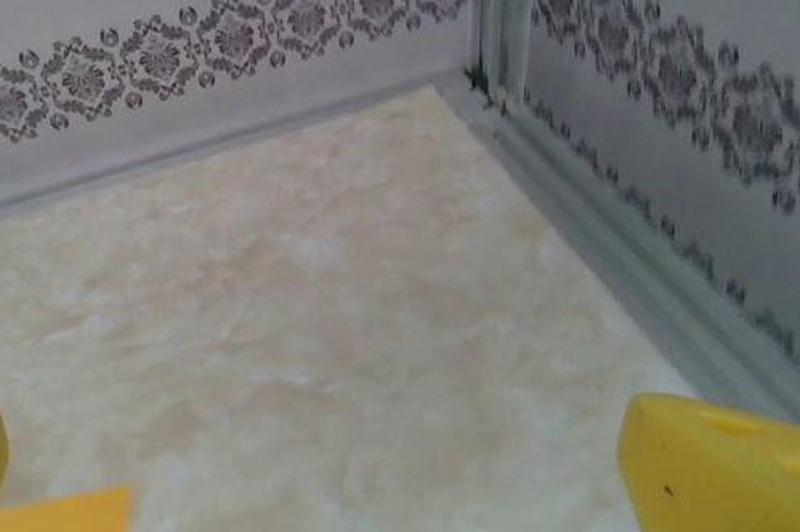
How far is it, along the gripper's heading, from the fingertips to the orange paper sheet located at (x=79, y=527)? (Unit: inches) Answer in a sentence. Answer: In the gripper's forward direction, the gap from the tips to the orange paper sheet measures 4.9 in.
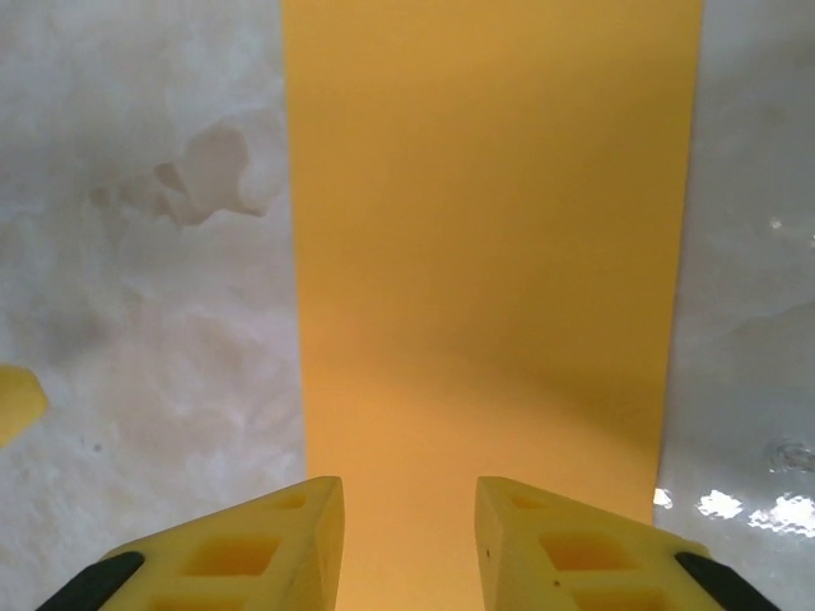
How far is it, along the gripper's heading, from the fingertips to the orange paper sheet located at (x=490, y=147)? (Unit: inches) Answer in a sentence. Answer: In the gripper's forward direction, the gap from the tips to the orange paper sheet measures 1.8 in.
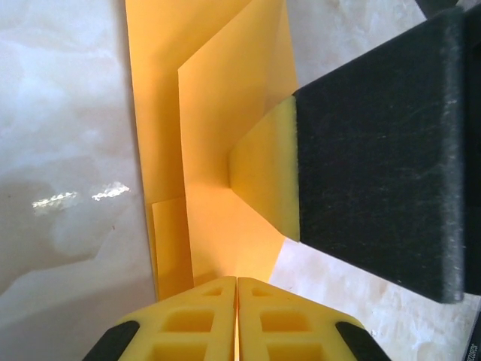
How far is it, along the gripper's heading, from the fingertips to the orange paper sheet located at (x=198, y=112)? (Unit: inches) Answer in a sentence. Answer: In the gripper's forward direction, the gap from the tips to the orange paper sheet measures 1.3 in.
